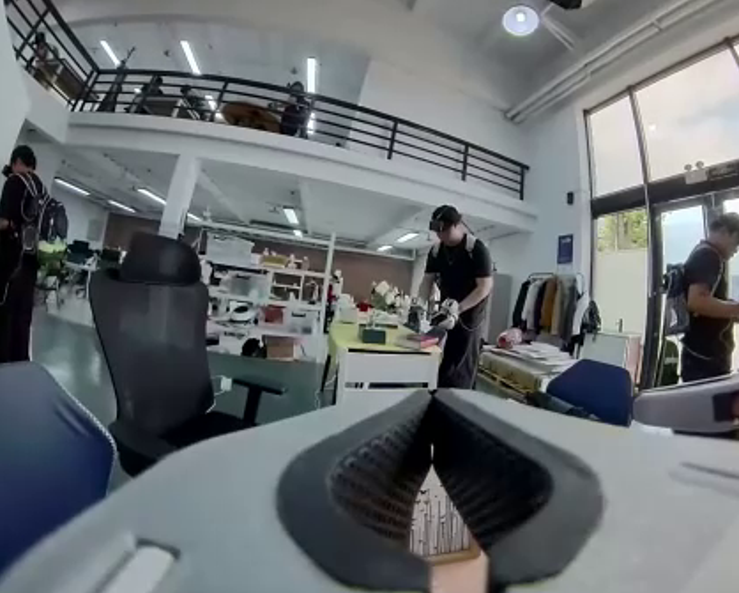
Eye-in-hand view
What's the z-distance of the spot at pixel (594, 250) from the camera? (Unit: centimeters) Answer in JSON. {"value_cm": 303.2}
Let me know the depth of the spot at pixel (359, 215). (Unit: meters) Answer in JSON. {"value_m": 5.336}
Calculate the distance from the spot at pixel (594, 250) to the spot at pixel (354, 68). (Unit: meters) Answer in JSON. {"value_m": 5.800}
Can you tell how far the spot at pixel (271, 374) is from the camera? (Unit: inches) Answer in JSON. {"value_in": 124.4}
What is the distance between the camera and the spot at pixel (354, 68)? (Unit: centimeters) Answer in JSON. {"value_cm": 447.6}
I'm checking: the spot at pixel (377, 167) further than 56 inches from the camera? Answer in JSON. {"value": true}
